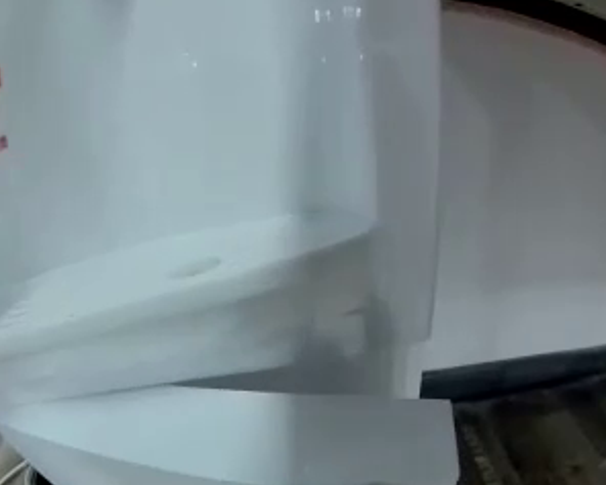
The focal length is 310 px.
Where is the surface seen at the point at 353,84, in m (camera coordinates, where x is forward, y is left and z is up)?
(0.103, -0.015, 0.052)

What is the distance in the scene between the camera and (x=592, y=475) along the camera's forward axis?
29.2cm

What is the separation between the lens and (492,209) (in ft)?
1.315

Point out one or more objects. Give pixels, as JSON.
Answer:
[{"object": "white cabinet door", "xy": [242, 441]}]

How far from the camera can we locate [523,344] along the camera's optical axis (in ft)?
1.517

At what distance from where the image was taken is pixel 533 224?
401 mm

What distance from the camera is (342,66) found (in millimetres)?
105

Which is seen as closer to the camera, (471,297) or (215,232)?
(215,232)

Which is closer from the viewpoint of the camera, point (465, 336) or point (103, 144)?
point (103, 144)

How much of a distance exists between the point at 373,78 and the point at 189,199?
0.089 metres

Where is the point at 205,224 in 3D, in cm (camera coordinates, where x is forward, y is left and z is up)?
(14.4, 4.4, 0.9)

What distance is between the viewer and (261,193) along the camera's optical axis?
0.459 ft

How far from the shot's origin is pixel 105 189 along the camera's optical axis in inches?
5.51

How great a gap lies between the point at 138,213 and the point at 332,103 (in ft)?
0.317

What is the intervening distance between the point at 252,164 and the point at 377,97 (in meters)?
0.058

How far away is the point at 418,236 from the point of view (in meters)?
0.115

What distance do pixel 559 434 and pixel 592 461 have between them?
8.2 centimetres

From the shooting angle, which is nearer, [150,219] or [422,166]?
[422,166]
